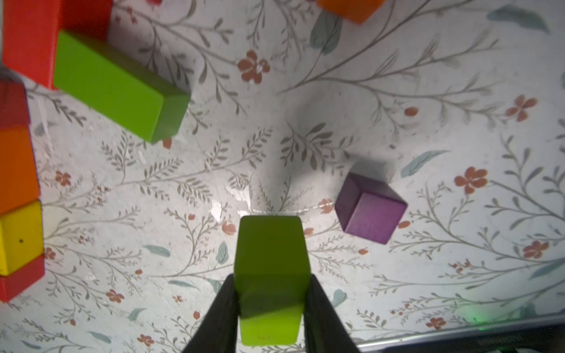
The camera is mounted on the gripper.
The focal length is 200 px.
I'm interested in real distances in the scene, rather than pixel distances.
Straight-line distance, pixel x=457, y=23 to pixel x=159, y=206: 230 mm.
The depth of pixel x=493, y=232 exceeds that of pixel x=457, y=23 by 37 mm.
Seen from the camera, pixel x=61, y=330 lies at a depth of 233 mm.
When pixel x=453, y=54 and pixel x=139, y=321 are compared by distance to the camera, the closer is pixel x=453, y=54.
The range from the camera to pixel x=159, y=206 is 166 mm.
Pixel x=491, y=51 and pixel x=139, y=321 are 360 mm apart.
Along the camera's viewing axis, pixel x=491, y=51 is 112 mm out.
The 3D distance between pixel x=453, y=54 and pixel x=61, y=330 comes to 443 mm.
